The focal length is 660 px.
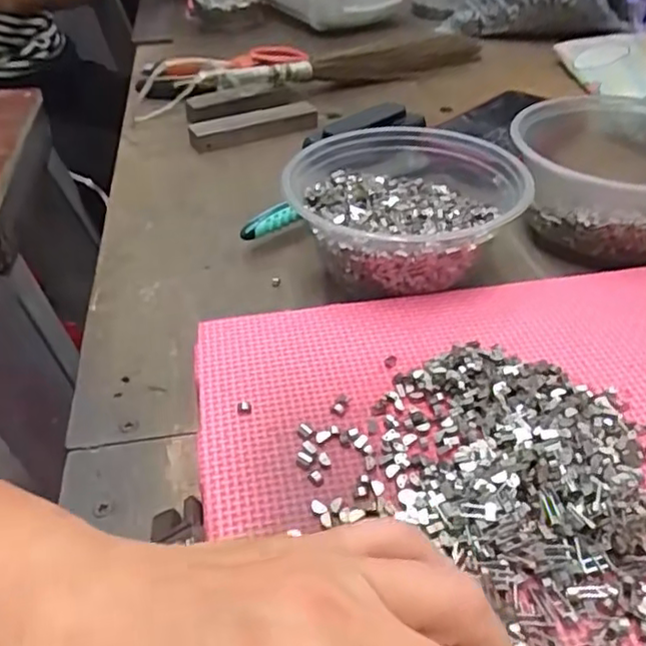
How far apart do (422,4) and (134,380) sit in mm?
750

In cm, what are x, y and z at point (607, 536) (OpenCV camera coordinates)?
(10.1, 7.6, 23.5)

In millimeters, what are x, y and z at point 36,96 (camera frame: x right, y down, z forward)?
(-331, -261, 758)

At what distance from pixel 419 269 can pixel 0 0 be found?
2.666 ft

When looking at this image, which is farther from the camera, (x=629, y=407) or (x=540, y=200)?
(x=540, y=200)

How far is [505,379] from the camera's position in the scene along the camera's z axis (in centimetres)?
29.5

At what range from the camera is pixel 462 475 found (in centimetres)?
25.7

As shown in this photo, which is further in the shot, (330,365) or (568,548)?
(330,365)

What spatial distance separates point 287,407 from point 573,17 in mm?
662

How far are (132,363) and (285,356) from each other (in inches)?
3.26

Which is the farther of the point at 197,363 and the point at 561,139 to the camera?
the point at 561,139

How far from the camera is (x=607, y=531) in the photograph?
9.28 inches

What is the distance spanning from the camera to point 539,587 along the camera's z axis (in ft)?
0.737

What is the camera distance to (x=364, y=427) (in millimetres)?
282

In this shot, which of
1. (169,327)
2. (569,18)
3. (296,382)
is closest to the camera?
(296,382)

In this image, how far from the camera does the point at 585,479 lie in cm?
25.2

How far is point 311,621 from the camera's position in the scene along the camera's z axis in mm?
144

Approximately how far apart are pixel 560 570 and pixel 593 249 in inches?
8.81

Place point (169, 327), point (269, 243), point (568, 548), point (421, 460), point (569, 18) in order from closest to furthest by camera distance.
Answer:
point (568, 548) → point (421, 460) → point (169, 327) → point (269, 243) → point (569, 18)

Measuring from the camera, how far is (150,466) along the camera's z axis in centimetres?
29.3

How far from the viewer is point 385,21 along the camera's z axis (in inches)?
32.25

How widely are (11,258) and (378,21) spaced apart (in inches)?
21.37

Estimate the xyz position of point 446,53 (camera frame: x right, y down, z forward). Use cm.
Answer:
(13.2, -29.0, 70.7)
